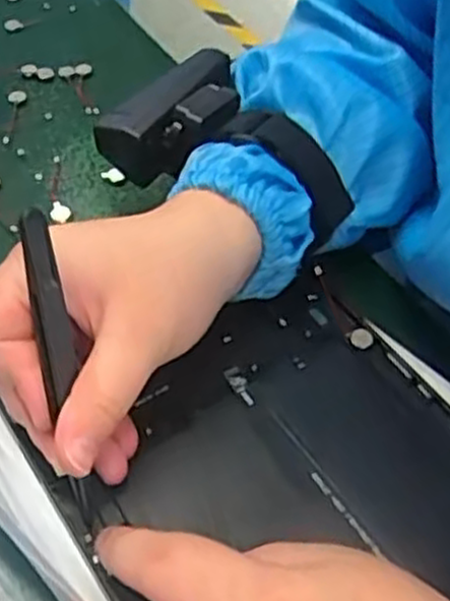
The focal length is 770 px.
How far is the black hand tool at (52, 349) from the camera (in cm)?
26.8
